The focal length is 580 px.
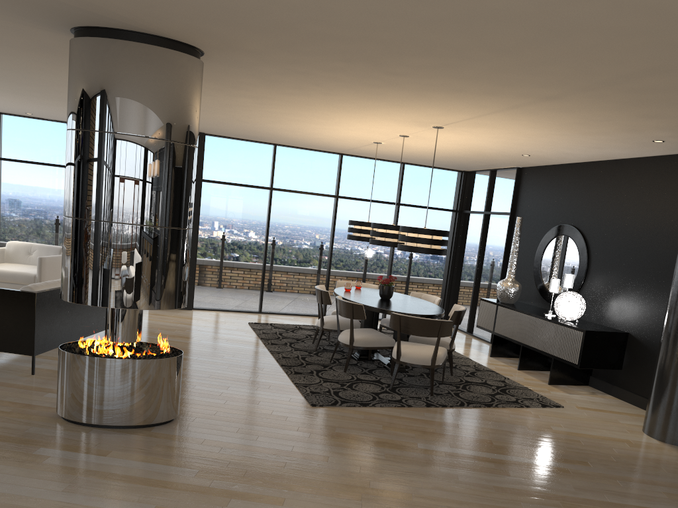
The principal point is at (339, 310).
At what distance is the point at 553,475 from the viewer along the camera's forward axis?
4286 millimetres

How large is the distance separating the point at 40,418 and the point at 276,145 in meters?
6.11

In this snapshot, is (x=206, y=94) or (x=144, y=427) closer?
(x=144, y=427)

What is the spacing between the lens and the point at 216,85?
17.2 ft

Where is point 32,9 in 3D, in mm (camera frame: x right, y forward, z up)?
(-1884, 3588, 1846)

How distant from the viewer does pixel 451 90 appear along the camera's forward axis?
4.49m

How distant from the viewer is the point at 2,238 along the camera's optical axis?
947 cm

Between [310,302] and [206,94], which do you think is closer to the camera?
[206,94]

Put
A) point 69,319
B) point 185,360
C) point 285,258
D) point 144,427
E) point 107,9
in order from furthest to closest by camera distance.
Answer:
point 285,258 → point 185,360 → point 69,319 → point 144,427 → point 107,9

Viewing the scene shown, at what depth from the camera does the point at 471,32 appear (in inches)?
123

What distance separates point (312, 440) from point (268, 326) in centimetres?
425

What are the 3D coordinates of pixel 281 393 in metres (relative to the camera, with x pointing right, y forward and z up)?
(-0.55, 5.52, -0.79)

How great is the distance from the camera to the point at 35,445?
383cm

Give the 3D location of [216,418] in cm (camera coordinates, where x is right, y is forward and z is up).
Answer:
(-98, 468, -87)

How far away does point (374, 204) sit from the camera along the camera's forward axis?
390 inches

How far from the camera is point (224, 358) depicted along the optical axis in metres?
6.53

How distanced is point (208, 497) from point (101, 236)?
6.26 ft

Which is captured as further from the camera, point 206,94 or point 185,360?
point 185,360

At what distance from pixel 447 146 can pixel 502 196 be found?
6.90ft

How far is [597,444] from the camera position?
5.05m

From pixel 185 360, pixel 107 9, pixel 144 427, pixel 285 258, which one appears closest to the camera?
pixel 107 9

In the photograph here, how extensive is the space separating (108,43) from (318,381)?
11.6 ft

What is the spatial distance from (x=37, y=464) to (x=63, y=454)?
0.65ft
